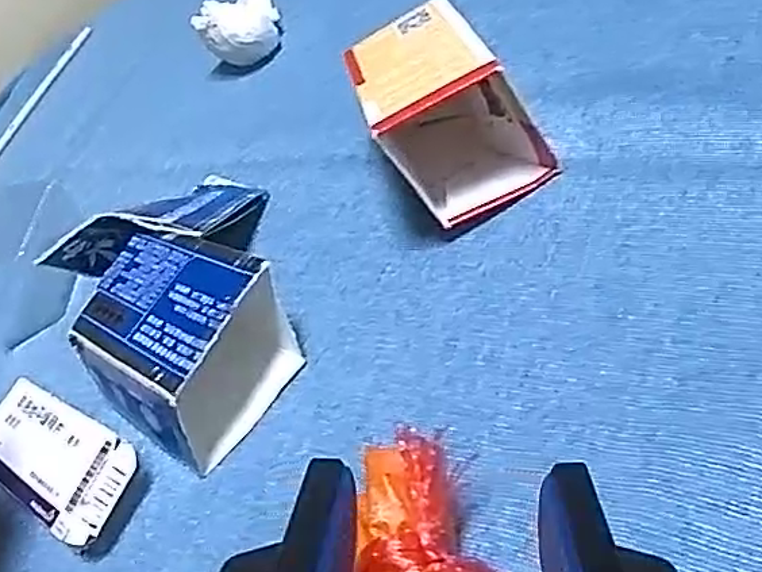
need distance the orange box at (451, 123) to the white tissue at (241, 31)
24.0 cm
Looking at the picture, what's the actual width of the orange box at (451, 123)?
4.6 cm
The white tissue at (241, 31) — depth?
46.1 cm
